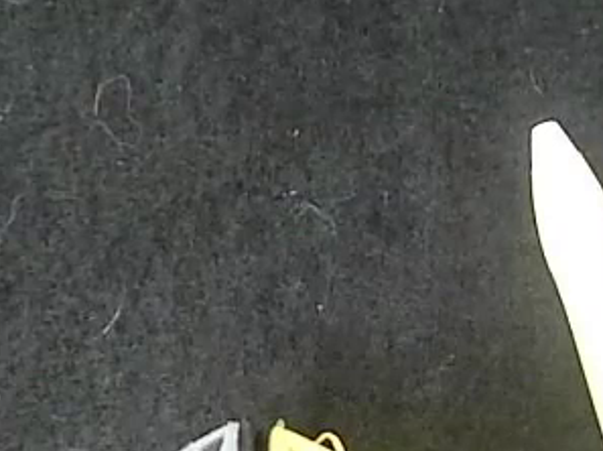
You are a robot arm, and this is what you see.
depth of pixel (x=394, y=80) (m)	0.180
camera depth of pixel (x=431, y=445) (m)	0.167
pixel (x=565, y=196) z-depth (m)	0.157
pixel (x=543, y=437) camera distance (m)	0.165
